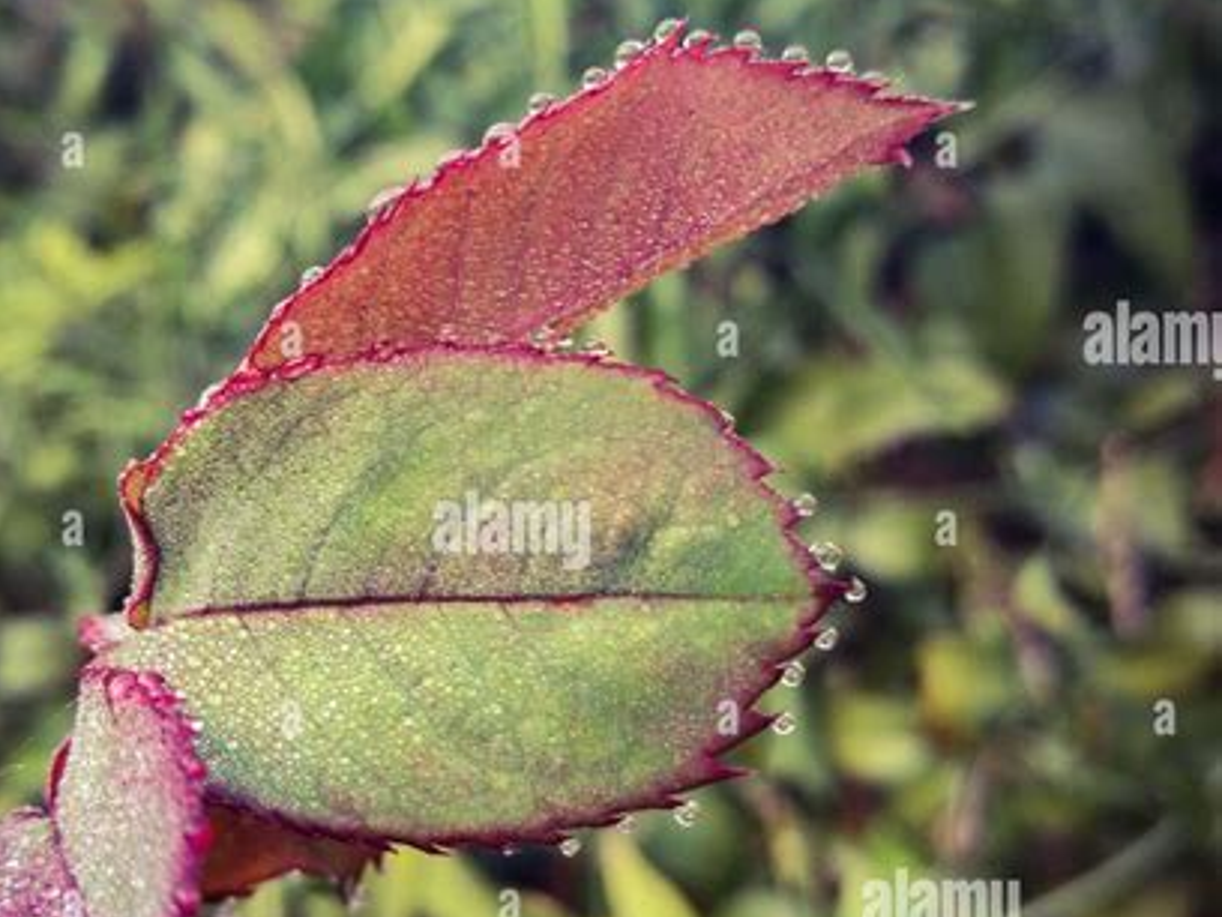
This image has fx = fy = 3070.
**Quick one: depth of the green leaflet seen at [462, 591]?**
175mm

**please estimate depth for the spot at [453, 555]**
176mm

**Between the green leaflet seen at [462, 591] and the spot at [292, 424], what's the distance?**
14mm

**Give me the range from the camera to the spot at [295, 759].**
173mm

**Based on this photo, what's the distance between the spot at [363, 477] and the spot at [295, 759]?**
17mm

**What distance is the spot at [292, 424] from the camera at?**
178mm

**please estimate depth for the spot at [363, 477]**
177mm

